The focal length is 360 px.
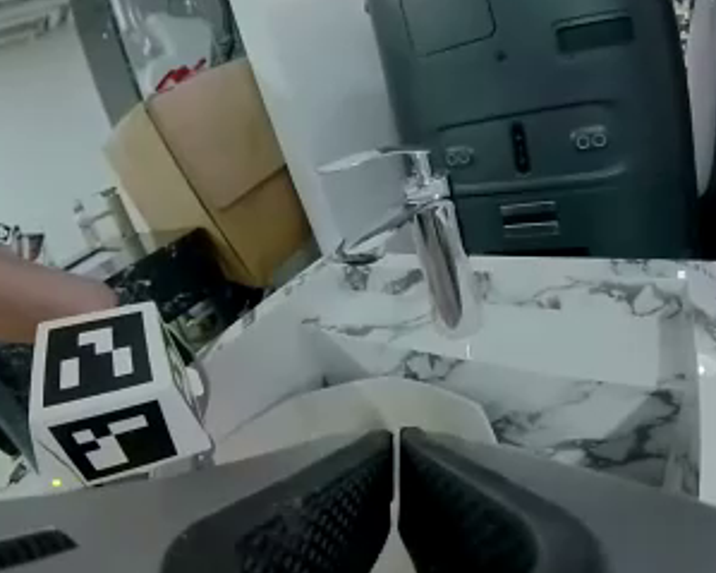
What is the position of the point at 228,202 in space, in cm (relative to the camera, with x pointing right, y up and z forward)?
(-28.3, 17.7, 75.7)

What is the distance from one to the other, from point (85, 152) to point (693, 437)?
366.1 cm

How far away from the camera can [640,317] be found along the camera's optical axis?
0.264 m

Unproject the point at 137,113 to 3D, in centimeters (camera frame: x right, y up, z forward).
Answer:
(-46.3, 34.4, 64.8)

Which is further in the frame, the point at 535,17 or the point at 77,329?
the point at 535,17

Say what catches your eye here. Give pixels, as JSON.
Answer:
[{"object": "handle", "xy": [403, 161]}]

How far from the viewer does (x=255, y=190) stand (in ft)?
2.637

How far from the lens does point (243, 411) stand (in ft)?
1.354

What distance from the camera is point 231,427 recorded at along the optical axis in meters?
0.404

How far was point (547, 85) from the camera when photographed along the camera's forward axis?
47.7 cm

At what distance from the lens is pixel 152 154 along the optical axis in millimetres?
723

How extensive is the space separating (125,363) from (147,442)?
4.0cm

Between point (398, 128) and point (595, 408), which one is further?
point (398, 128)

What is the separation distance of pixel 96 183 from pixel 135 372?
3.430m

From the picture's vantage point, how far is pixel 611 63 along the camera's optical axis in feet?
1.338

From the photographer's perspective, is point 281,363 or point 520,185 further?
point 520,185

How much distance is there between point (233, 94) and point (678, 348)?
0.864 m

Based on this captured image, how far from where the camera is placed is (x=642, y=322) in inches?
10.18
